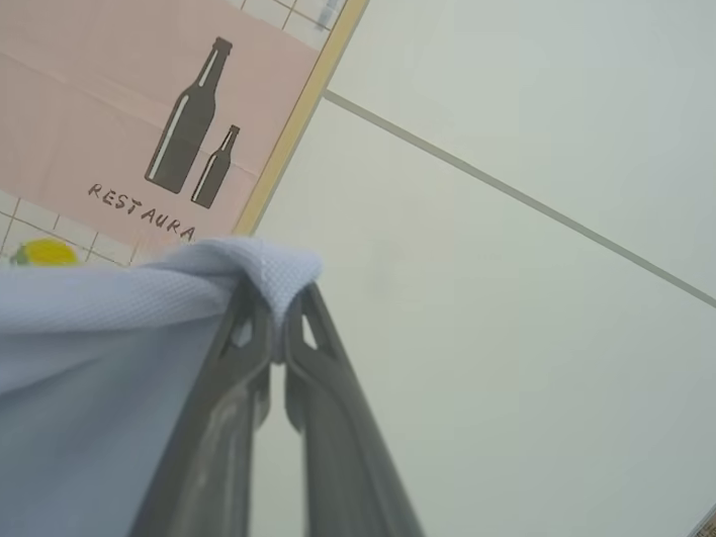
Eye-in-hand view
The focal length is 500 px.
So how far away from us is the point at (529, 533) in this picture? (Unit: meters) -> 1.127 m
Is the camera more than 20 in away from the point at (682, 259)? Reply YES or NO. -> YES
